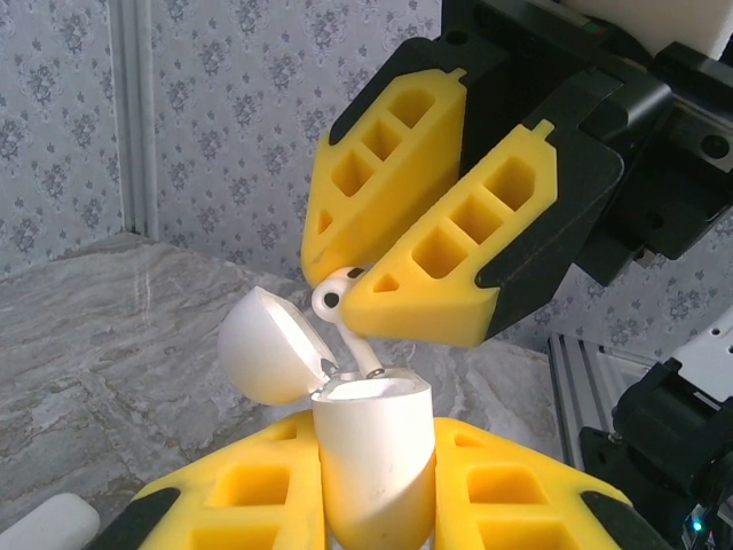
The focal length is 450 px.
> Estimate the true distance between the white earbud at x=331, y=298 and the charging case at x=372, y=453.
The white earbud at x=331, y=298 and the charging case at x=372, y=453 sit about 53 millimeters from each other.
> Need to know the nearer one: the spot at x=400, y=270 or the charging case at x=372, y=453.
Between the spot at x=400, y=270 and the charging case at x=372, y=453, the lens is nearest to the charging case at x=372, y=453.
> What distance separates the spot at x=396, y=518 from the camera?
The distance between the lens and the spot at x=396, y=518 is 59 millimeters.
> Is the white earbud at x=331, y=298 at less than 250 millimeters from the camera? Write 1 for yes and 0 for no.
1
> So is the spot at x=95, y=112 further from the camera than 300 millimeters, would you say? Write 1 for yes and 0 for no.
1
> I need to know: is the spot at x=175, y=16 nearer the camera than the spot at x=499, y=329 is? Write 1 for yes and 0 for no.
0
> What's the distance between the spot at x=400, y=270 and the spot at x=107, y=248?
The distance separating the spot at x=400, y=270 and the spot at x=107, y=248 is roughly 722 millimeters.
